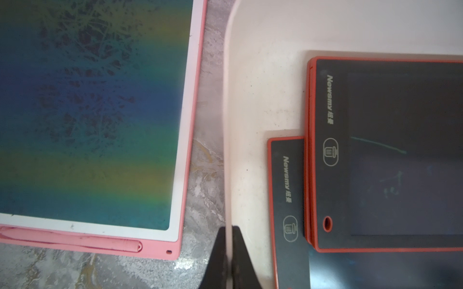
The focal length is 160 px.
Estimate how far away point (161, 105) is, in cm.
14.2
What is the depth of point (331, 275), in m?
0.136
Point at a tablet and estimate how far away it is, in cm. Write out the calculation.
Position in the image: (383, 158)
Edge pixels: (383, 59), (383, 251)
Apparent size = 251 − 59 = 192 px
Actual size ≈ 14.7 cm
Distance from the camera = focal length × actual size / apparent size = 160 × 14.7 / 192 = 12.2 cm
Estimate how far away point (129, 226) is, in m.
0.141
